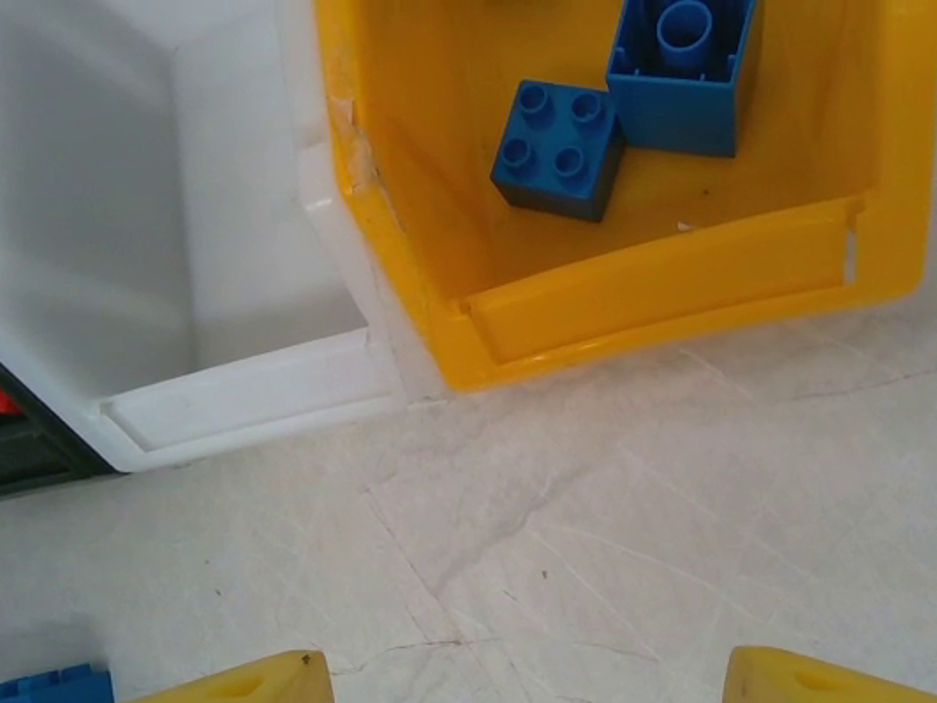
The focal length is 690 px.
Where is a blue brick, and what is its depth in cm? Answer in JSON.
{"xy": [564, 145], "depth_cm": 19.3}
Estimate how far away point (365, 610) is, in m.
0.23
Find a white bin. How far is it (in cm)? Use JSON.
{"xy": [157, 228], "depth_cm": 24.5}
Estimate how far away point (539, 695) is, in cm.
20.8
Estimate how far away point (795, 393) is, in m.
0.19
